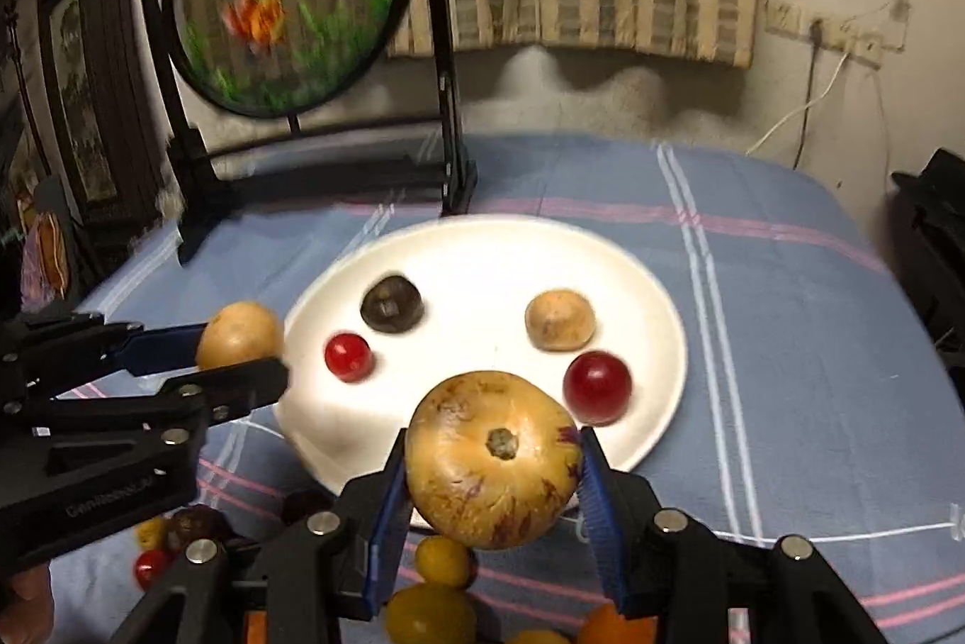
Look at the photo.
If you covered the left half of this photo with your hand, would most of the black stand at (212, 200) still be visible?
[A] no
[B] yes
A
In pixel coordinates where y counts downward from the top row, which of the tan fruit at (491, 453) or the dark fruit at (392, 303) has the larger y value?
[A] the tan fruit
[B] the dark fruit
A
